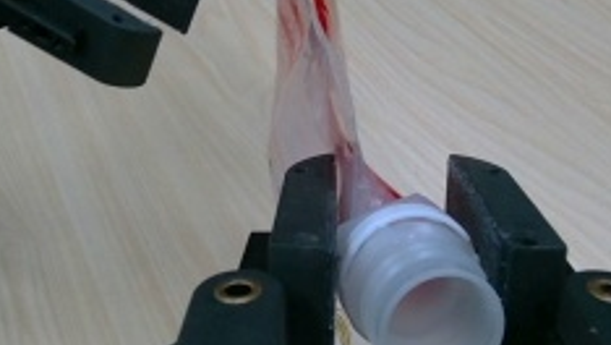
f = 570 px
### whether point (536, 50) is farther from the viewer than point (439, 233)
yes

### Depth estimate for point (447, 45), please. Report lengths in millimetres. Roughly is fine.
392 millimeters

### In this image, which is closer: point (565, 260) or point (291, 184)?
point (565, 260)

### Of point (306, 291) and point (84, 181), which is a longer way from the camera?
point (84, 181)

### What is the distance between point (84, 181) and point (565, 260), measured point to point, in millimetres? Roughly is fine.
316 millimeters

